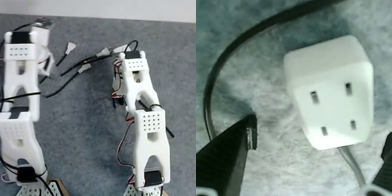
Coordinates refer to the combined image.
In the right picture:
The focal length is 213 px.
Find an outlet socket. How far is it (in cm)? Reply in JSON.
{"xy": [328, 91], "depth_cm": 8.4}
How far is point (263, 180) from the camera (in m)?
0.155
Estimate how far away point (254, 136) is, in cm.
11.3
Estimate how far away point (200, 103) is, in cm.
11.0
